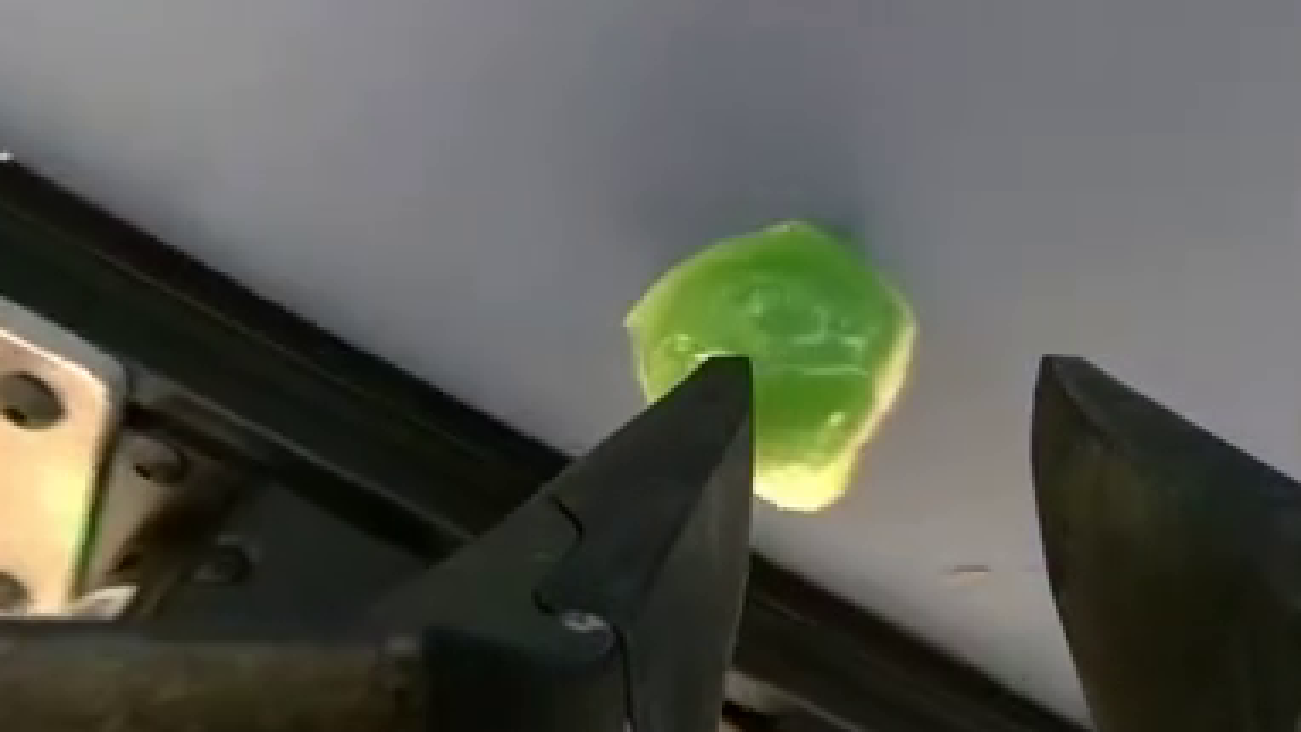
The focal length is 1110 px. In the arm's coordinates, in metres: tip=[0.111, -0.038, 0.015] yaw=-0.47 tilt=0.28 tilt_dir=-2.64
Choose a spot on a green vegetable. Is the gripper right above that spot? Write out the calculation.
Green vegetable: pixel (774, 301)
Going straight down, the gripper lands at: (879, 267)
Gap right in the image ≈ -0.012 m
Gap up in the image ≈ -0.001 m
Image right, in the arm's axes = (cos(yaw), sin(yaw)) = (cos(-0.47), sin(-0.47)) = (0.892, -0.453)
Image up, in the arm's axes = (-sin(yaw), cos(yaw)) = (0.453, 0.892)
Move = gap right × image right + gap up × image up = -0.012 × (0.892, -0.453) + (-0.001) × (0.453, 0.892) = (-0.011, 0.005) m
Target = tip + move = (0.111, -0.038) + (-0.011, 0.005) = (0.100, -0.033) m
Distance to move = √((-0.011)² + 0.005²) = 0.012 m
Lined up (within 0.02 m)? 0.012 < 0.02, so yes
